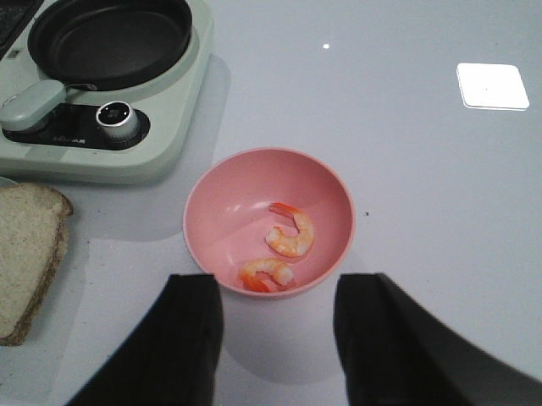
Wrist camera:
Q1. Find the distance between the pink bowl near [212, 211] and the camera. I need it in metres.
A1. Its depth is about 0.352 metres.

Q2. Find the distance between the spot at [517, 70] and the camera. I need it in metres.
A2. Its depth is about 0.492 metres.

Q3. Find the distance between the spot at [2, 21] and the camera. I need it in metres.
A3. Its depth is about 0.482 metres.

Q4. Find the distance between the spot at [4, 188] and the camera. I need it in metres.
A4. Its depth is about 0.391 metres.

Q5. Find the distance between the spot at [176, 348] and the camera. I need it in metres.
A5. Its depth is about 0.082 metres.

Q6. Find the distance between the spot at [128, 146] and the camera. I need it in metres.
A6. Its depth is about 0.370 metres.

